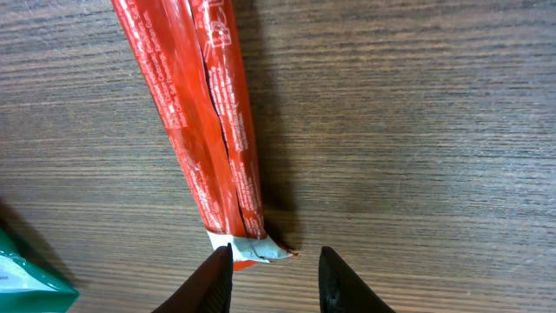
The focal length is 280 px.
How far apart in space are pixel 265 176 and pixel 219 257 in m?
0.031

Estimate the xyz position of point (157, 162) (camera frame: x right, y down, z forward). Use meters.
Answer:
(-0.044, 0.002, 0.104)

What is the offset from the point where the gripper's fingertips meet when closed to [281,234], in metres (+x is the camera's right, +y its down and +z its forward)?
(0.003, -0.003, 0.021)

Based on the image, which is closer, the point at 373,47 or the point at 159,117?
the point at 373,47

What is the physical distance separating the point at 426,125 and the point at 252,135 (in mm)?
50

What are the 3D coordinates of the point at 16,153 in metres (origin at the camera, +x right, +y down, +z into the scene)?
(-0.107, -0.001, 0.115)

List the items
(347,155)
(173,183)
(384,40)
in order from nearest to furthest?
(384,40)
(347,155)
(173,183)

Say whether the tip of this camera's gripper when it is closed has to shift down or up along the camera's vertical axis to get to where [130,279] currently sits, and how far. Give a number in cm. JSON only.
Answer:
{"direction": "down", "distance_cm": 3.6}

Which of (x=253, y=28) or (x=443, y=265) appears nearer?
(x=253, y=28)

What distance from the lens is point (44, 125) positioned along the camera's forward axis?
0.339ft

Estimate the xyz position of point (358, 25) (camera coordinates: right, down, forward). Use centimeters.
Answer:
(2.0, -3.1, 6.8)

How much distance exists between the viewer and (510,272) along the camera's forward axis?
0.107 meters

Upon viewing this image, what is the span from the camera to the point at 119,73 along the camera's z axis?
0.086 metres

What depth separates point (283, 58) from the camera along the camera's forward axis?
7.5 centimetres

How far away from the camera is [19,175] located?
0.123 meters

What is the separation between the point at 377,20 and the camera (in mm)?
66

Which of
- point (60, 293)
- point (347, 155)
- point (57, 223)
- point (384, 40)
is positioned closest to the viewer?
point (384, 40)

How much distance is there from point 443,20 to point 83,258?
0.194 m

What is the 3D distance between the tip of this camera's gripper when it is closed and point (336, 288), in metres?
0.031

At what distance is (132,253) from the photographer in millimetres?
144

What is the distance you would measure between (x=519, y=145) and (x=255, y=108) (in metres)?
0.076

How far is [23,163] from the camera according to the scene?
118mm

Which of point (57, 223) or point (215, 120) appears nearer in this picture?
point (215, 120)

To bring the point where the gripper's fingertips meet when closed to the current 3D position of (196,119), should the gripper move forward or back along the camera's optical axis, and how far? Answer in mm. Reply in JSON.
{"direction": "back", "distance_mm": 17}

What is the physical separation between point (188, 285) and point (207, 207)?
0.030m

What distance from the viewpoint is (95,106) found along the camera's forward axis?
0.094m

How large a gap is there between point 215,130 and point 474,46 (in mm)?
68
